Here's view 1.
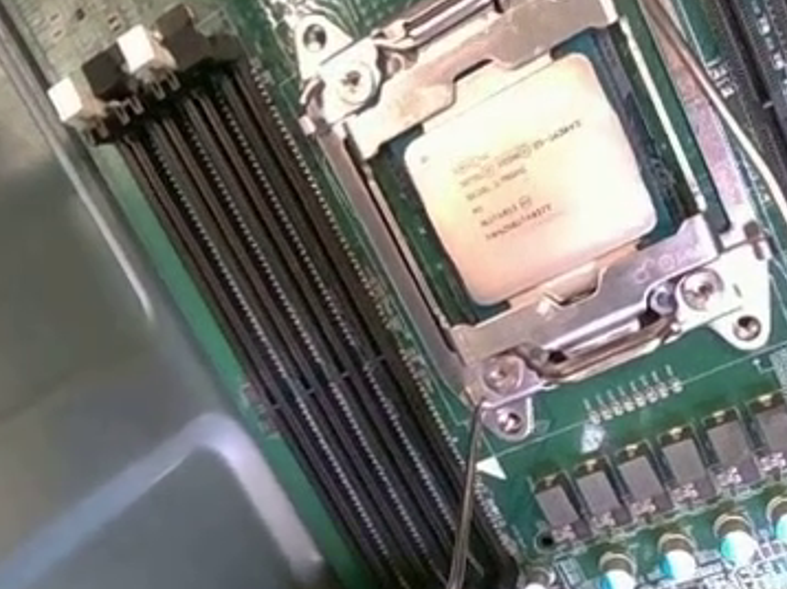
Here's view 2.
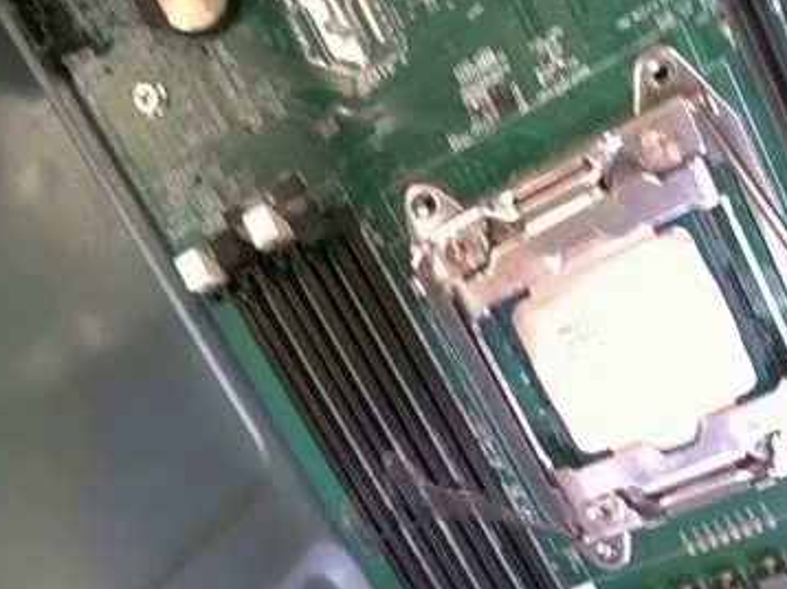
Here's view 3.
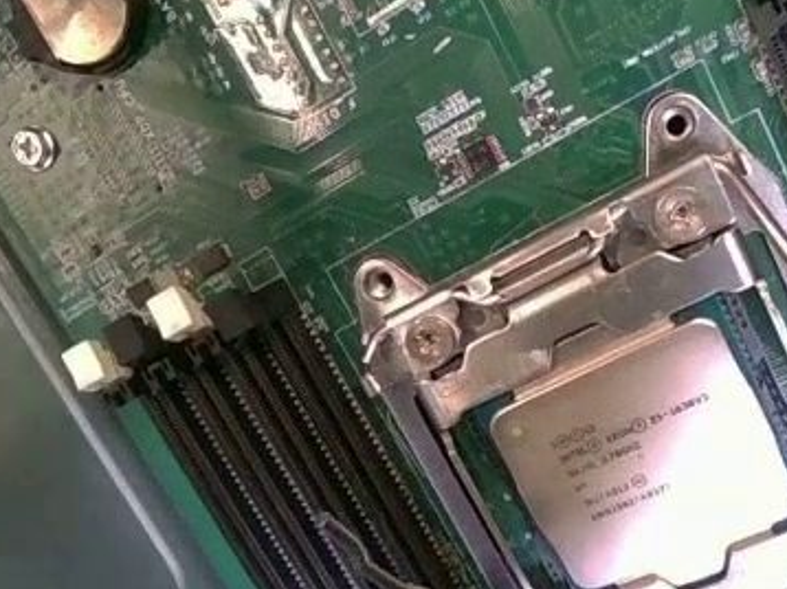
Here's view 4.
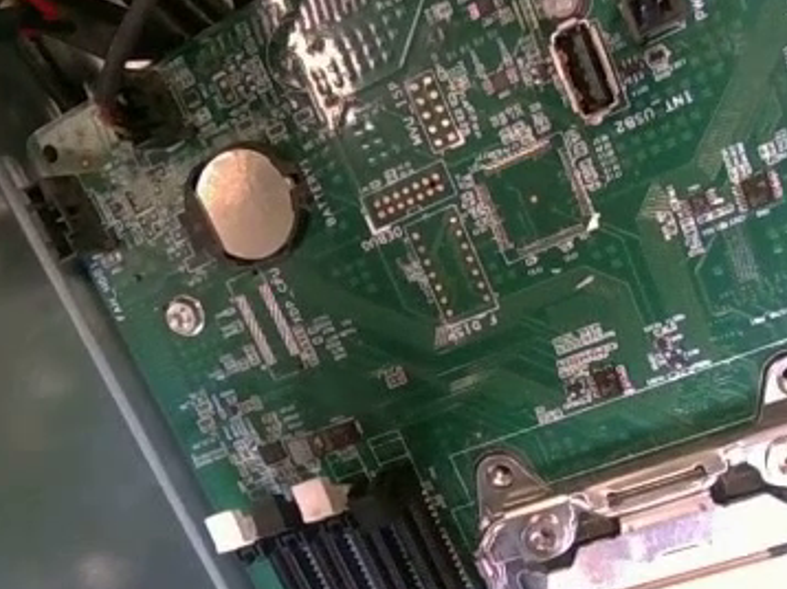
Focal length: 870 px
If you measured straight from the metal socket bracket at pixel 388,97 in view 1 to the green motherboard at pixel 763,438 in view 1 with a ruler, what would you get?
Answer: 10.8 centimetres
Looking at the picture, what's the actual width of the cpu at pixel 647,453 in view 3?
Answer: 4.3 centimetres
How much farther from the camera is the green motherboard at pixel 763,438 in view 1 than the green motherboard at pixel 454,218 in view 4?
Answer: 3.4 centimetres
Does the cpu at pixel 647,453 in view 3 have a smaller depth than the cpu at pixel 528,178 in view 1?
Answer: Yes
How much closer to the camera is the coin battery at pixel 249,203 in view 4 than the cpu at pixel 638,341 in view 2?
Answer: 2.8 centimetres
